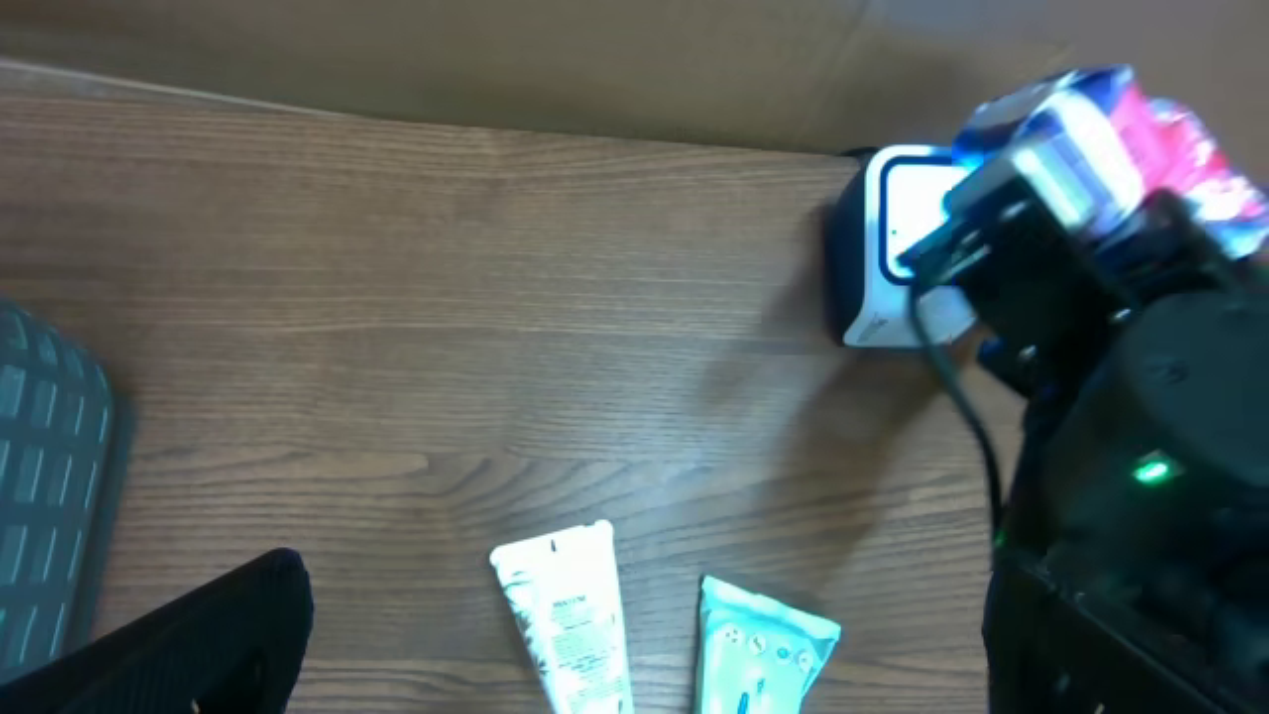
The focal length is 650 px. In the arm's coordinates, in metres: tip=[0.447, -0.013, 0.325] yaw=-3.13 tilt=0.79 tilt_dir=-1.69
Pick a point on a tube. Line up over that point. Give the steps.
Tube: at (558, 568)
Spot straight below the gripper: (567, 578)
Gap right in the picture ~ -0.006 m
Gap up in the picture ~ 0.006 m
Picture right, in the arm's axes = (cos(yaw), sin(yaw)) = (cos(-3.13), sin(-3.13)) = (-1.000, -0.012)
Picture up, in the arm's axes = (-sin(yaw), cos(yaw)) = (0.012, -1.000)
Move = gap right * picture right + gap up * picture up = -0.006 * (-1.000, -0.012) + 0.006 * (0.012, -1.000) = (0.006, -0.006) m
New position = tip + move = (0.447, -0.013) + (0.006, -0.006) = (0.453, -0.019) m
Length of the move = sqrt(0.006**2 + (-0.006)**2) = 0.008 m
Lined up already (within 0.02 m)? 0.008 < 0.02, so yes
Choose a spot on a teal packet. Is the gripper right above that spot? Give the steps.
Teal packet: at (768, 643)
Spot straight below the gripper: (567, 578)
Gap right in the picture ~ 0.123 m
Gap up in the picture ~ -0.037 m
Picture right, in the arm's axes = (cos(yaw), sin(yaw)) = (cos(-3.13), sin(-3.13)) = (-1.000, -0.012)
Picture up, in the arm's axes = (-sin(yaw), cos(yaw)) = (0.012, -1.000)
Move = gap right * picture right + gap up * picture up = 0.123 * (-1.000, -0.012) + (-0.037) * (0.012, -1.000) = (-0.123, 0.036) m
New position = tip + move = (0.447, -0.013) + (-0.123, 0.036) = (0.324, 0.023) m
Length of the move = sqrt((-0.123)**2 + 0.036**2) = 0.128 m
Lined up (within 0.02 m)? 0.128 >= 0.02, so no
